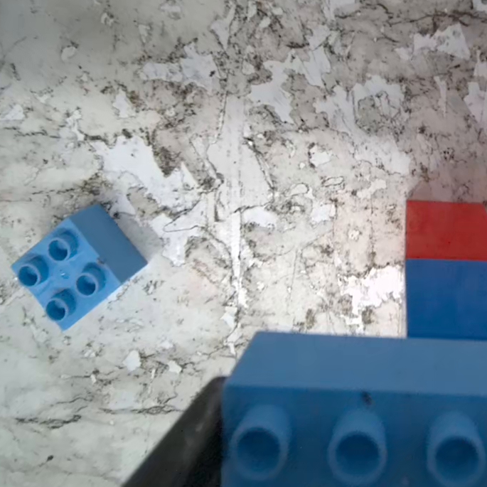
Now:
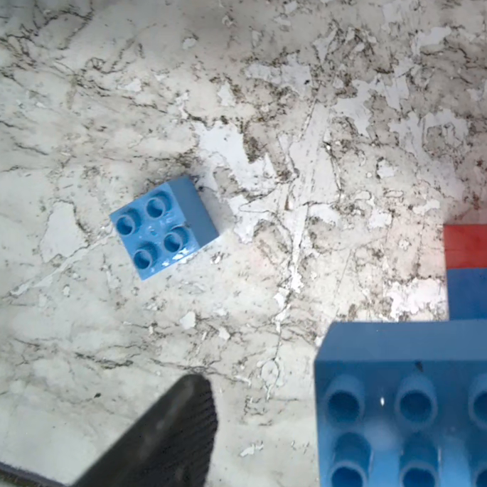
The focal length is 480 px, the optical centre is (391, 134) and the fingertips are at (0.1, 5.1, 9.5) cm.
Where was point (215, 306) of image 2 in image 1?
[159, 340]
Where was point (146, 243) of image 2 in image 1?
[59, 290]
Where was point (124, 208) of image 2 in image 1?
[27, 255]
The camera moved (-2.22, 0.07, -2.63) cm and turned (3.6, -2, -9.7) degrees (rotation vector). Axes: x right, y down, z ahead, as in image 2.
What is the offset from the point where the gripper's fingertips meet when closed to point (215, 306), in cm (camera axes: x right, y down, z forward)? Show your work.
In image 1: (159, 340)
Lens distortion: small
With the camera's turn undone = (159, 340) rotated by (-3.6, 2, 9.7) degrees = (139, 331)
Parallax in x = 139 - 215 = -76 px
Pixels from centre = 139 - 391 = -252 px
Depth = (focal length * move right - pixels from centre * move ahead) / parallax = (480 * (-2.22) - (-252) * (-2.63)) / (-76) = (-1065.6 - 662.76) / (-76) = -1728.36 / (-76) = 22.7 cm
Right of the camera ~ -8.4 cm
Down from the camera ~ 7.7 cm
From the fingertips = (right, down, depth) - fingertips = (-8.4, 7.7, 22.7) - (0.1, 5.1, 9.5) = (-8.5, 2.6, 13.2) cm
Would closing now pinch that exact spot? no
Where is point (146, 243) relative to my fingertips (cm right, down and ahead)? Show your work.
In image 1: (59, 290)
Lens distortion: small
With the camera's turn undone = (59, 290) rotated by (-3.6, 2, 9.7) degrees = (54, 263)
Parallax in x = 54 - 146 = -92 px
Pixels from centre = 54 - 391 = -337 px
Depth = (focal length * move right - pixels from centre * move ahead) / parallax = (480 * (-2.22) - (-337) * (-2.63)) / (-92) = (-1065.6 - 886.31) / (-92) = -1951.91 / (-92) = 21.2 cm
Right of the camera ~ -10.8 cm
Down from the camera ~ 4.5 cm
From the fingertips = (right, down, depth) - fingertips = (-10.8, 4.5, 21.2) - (0.1, 5.1, 9.5) = (-10.9, -0.6, 11.7) cm
Would closing now pinch that exact spot? no
